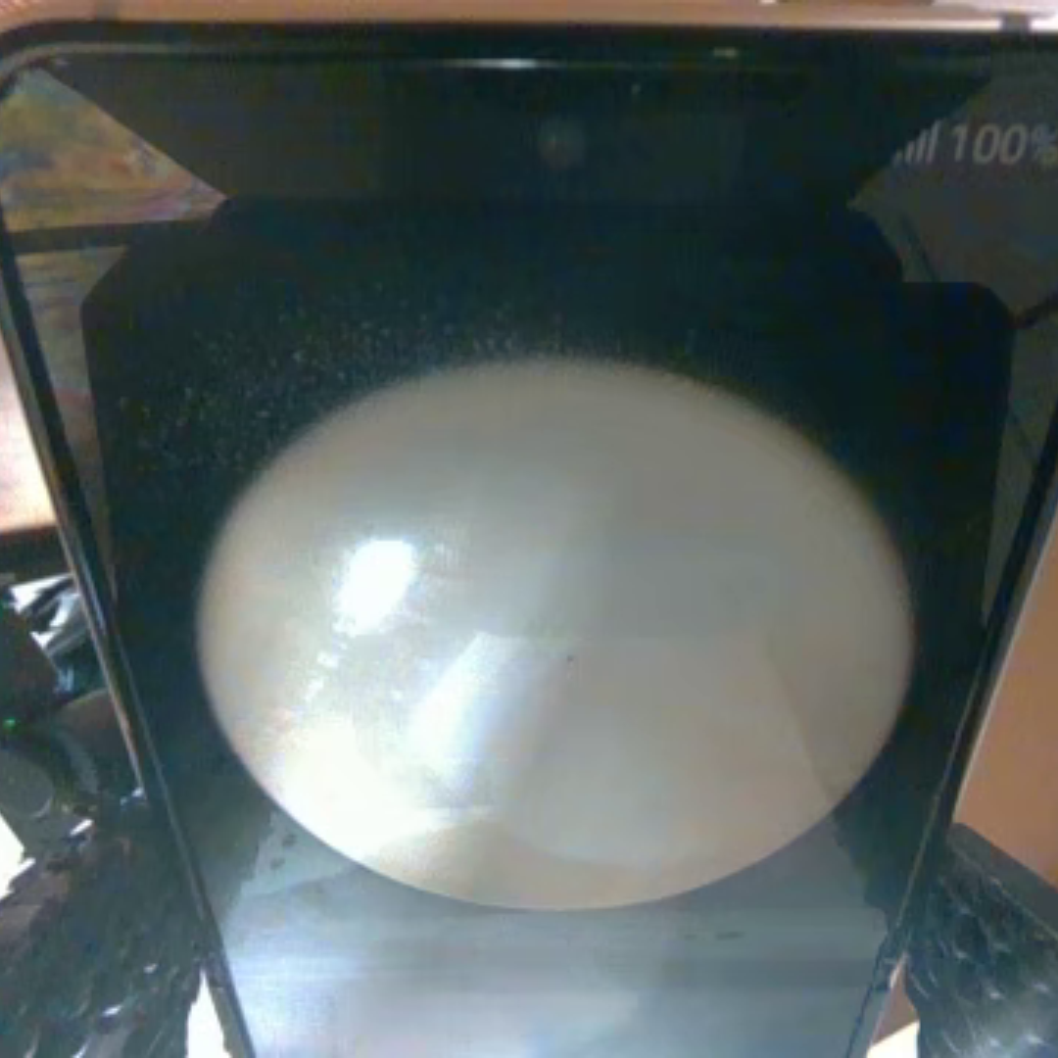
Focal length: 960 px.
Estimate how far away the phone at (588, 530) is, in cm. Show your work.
Real span ≈ 7.4 cm
Endpoints: (63, 530), (1041, 530)
Span in the image = 1041 - 63 = 978 px
Distance = focal length · real span / span in the image = 960 · 7.4 / 978 = 7.3 cm
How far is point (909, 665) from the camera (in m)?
0.078
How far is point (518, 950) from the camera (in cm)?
9.7
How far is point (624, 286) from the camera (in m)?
0.065
